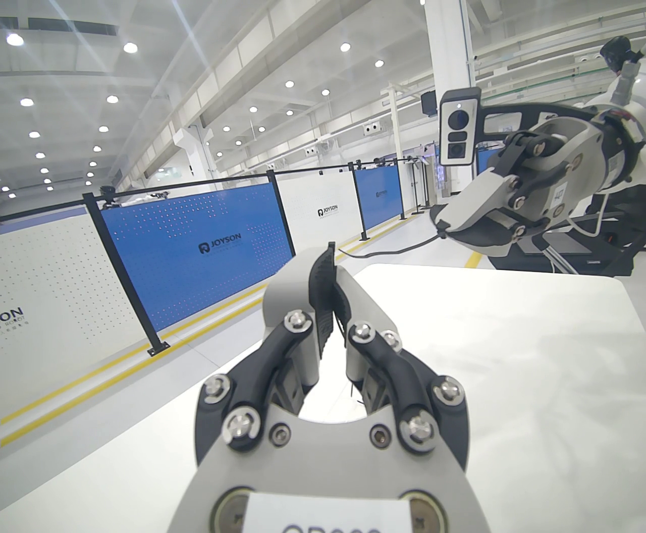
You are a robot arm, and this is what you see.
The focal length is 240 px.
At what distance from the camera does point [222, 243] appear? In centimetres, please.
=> around 219 cm
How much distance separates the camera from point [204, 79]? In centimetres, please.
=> around 411 cm
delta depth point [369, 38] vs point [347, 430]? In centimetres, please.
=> around 381 cm
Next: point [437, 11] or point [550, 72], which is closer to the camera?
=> point [437, 11]
